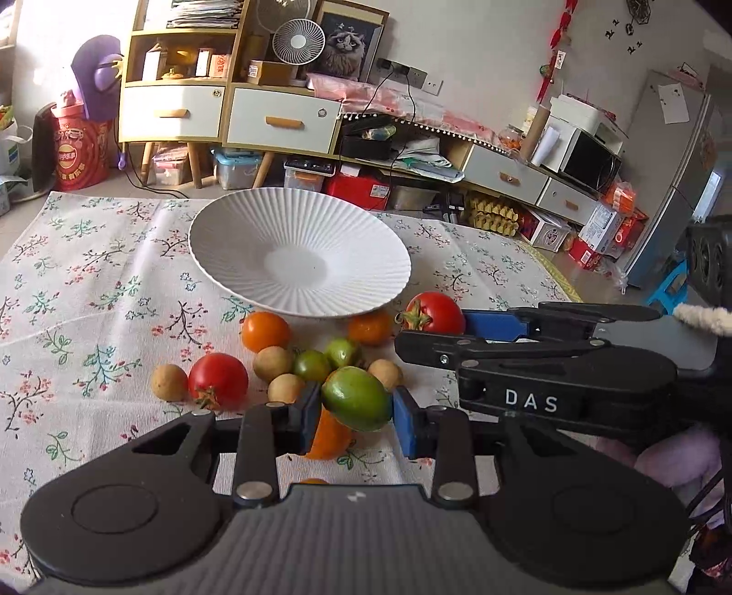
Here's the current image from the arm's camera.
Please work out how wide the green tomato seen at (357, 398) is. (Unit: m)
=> About 0.033 metres across.
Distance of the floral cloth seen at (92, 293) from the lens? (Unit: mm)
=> Around 235 millimetres.
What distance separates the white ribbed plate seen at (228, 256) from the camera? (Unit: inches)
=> Around 11.3 inches.
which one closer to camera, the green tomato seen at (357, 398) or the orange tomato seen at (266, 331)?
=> Going with the green tomato.
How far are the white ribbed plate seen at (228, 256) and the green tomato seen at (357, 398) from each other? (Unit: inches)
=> Just about 8.0 inches.
